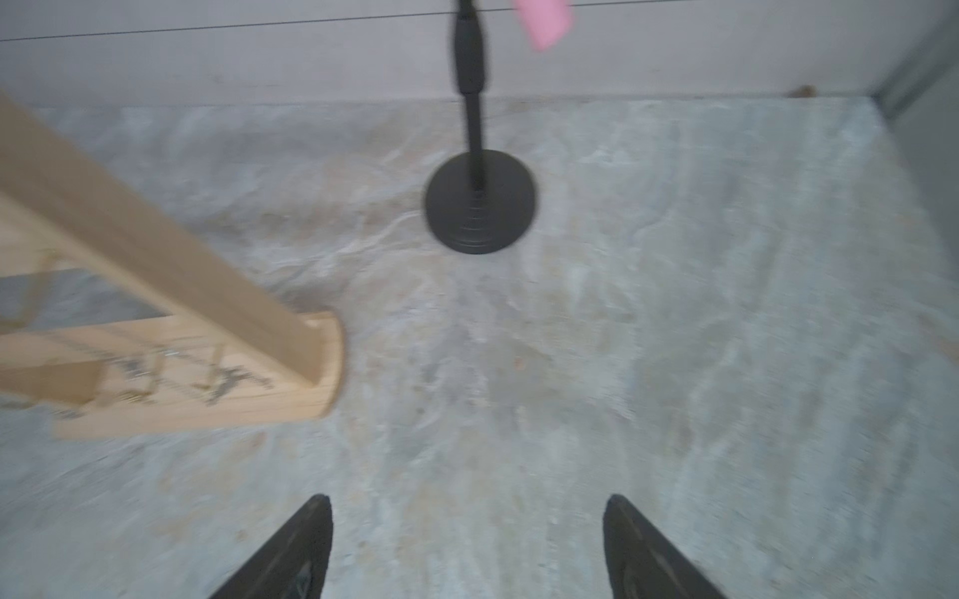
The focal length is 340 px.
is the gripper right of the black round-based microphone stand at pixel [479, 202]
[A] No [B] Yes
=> [A] No
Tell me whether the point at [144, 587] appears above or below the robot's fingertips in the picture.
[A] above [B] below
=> [B] below
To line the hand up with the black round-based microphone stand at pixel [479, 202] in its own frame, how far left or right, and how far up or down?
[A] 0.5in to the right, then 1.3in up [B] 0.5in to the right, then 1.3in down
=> [A] 0.5in to the right, then 1.3in up
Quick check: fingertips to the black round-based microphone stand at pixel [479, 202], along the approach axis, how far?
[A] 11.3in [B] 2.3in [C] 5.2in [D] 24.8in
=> [A] 11.3in
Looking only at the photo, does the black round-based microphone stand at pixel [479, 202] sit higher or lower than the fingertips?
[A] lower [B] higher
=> [B] higher
